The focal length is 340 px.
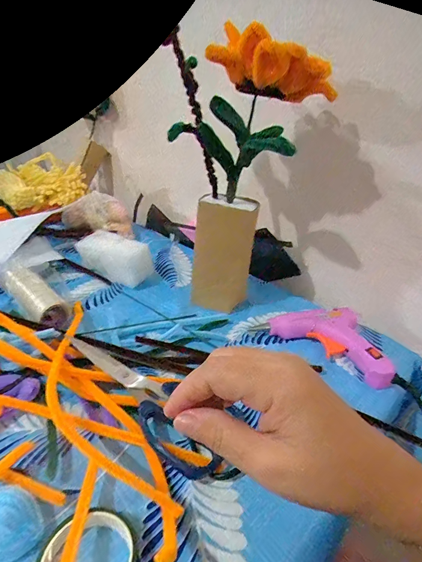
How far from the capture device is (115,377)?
0.29 metres

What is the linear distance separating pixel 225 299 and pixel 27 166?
608 millimetres

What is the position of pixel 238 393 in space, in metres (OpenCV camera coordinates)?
(0.014, 0.056, 0.168)

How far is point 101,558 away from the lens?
0.20 metres

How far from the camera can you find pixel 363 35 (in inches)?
14.24

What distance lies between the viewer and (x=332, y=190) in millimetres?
426

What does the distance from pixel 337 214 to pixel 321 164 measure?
0.07 meters

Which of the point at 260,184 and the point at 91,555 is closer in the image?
the point at 91,555

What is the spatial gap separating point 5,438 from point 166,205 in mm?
464

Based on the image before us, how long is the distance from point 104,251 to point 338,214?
31.1cm

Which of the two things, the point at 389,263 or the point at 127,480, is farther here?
the point at 389,263

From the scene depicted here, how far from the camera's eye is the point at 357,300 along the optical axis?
0.45m

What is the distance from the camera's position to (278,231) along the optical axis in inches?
19.63

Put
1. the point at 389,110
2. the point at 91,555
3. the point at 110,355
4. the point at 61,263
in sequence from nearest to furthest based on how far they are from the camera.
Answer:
1. the point at 91,555
2. the point at 110,355
3. the point at 389,110
4. the point at 61,263

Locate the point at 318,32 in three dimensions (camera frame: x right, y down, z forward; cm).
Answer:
(13.8, -32.1, 43.8)

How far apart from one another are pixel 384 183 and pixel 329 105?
0.15 metres

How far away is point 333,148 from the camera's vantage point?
0.41 metres

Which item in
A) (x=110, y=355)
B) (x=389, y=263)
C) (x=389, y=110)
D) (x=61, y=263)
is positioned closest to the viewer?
(x=110, y=355)

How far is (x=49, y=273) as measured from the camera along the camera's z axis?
0.47m

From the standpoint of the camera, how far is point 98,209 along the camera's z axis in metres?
0.58

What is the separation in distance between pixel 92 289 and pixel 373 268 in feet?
1.19

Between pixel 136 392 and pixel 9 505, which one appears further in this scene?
pixel 136 392

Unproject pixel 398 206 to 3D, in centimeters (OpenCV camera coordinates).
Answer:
(21.5, -8.5, 39.0)
